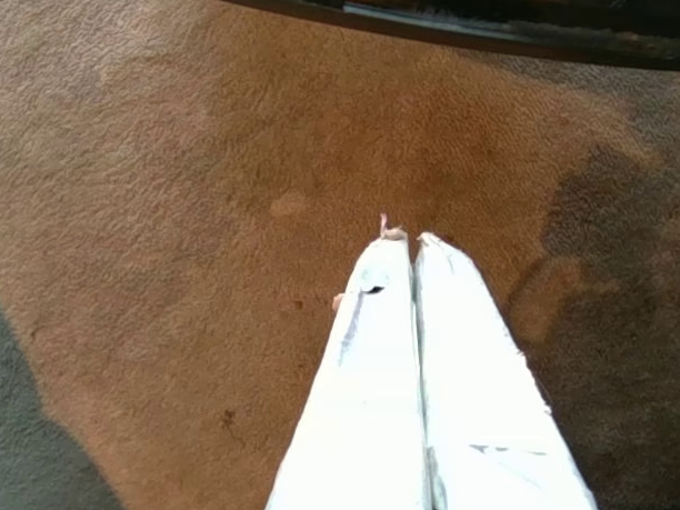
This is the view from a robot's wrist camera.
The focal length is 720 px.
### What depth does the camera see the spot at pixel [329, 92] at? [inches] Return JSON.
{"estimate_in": 21.7}

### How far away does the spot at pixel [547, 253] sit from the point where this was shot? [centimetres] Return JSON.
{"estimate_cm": 54.9}

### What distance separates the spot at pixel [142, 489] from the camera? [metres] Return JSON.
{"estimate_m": 0.565}

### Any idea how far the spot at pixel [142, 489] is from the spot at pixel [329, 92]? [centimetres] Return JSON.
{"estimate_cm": 34.4}

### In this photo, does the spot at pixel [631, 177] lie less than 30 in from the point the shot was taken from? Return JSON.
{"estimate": true}

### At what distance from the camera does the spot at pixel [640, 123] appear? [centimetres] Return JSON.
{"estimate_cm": 54.4}

